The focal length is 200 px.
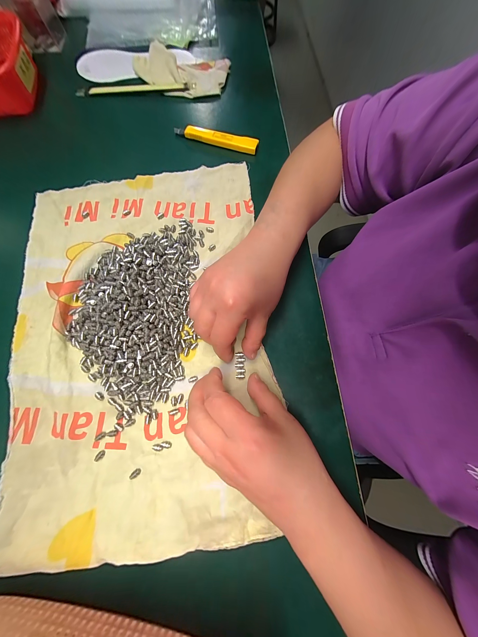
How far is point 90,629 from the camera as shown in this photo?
6.06 inches

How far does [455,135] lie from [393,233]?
0.075m

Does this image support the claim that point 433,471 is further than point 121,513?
No

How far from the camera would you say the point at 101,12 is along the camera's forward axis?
422 millimetres

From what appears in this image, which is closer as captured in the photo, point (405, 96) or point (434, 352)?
point (434, 352)

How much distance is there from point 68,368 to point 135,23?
689mm

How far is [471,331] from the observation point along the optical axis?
142mm

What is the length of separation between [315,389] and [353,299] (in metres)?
0.110

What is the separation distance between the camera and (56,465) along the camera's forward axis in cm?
20.6

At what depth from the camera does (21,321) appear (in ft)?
0.809

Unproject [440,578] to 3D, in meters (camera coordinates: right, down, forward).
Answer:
(0.167, 0.216, 0.168)

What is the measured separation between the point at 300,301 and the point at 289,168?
154 millimetres

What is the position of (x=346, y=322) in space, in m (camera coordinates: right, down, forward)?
(0.122, 0.005, 0.231)

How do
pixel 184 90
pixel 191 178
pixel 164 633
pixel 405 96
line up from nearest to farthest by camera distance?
pixel 164 633 → pixel 405 96 → pixel 191 178 → pixel 184 90

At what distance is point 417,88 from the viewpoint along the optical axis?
18.8 centimetres

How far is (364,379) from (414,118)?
24.2 cm

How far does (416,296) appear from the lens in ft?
0.598

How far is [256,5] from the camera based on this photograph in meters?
0.431

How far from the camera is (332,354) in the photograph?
0.763 feet

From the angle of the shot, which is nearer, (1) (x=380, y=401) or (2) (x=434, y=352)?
(2) (x=434, y=352)

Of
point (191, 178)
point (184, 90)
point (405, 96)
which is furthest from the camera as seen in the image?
point (184, 90)

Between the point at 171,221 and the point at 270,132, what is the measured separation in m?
0.226

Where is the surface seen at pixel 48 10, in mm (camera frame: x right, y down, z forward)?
(-355, -577, 379)
